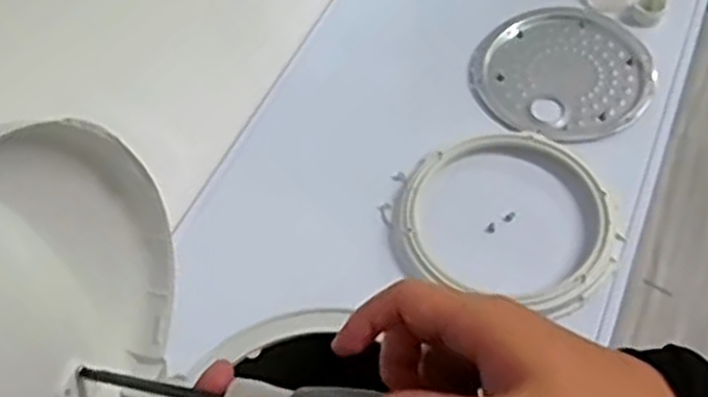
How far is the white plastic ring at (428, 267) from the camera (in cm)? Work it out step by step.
Opposite edges: (381, 214), (615, 214)
True size ≈ 21.1 cm
Size in pixels = 615 − 381 = 234 px
Focal length ≈ 810 px
Depth = focal length × true size ÷ size in pixels = 810 × 21.1 ÷ 234 = 73.0 cm
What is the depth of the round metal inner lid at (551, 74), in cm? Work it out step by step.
Opposite edges: (468, 74), (657, 74)
True size ≈ 19.7 cm
Size in pixels = 657 − 468 = 189 px
Depth = focal length × true size ÷ size in pixels = 810 × 19.7 ÷ 189 = 84.4 cm
